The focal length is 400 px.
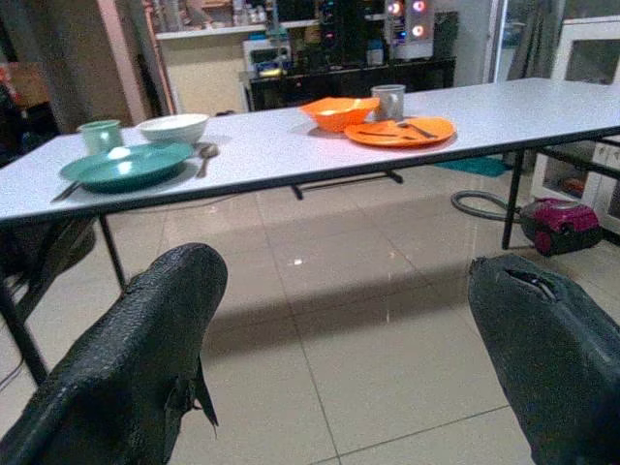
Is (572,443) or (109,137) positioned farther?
(109,137)

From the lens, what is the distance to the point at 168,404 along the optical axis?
68mm

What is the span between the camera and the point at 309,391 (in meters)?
1.067

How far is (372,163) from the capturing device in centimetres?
67.4

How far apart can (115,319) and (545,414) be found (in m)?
0.077

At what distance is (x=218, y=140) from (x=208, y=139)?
0.045 m

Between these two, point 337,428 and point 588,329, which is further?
point 337,428

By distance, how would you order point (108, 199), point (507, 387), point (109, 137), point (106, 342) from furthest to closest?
point (109, 137), point (108, 199), point (507, 387), point (106, 342)

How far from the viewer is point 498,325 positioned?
3.39 inches

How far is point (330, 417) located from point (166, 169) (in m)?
0.723

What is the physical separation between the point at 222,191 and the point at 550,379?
605mm

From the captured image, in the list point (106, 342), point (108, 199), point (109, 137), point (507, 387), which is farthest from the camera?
point (109, 137)

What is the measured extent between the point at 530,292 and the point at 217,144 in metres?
0.865

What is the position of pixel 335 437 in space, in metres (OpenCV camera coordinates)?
(0.056, 0.487, 0.940)

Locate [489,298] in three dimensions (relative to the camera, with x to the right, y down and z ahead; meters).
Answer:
(0.039, 0.015, 0.088)

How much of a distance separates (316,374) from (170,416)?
1.114 metres

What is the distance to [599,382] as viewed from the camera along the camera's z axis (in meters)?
0.061

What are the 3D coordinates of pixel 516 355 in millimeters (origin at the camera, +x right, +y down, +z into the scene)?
(42, 25, 80)

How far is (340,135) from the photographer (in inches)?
33.59

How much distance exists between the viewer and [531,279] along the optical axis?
7.7 cm

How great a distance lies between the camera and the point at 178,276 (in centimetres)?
7.8

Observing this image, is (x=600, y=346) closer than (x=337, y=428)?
Yes

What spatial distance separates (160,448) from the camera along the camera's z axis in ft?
0.221
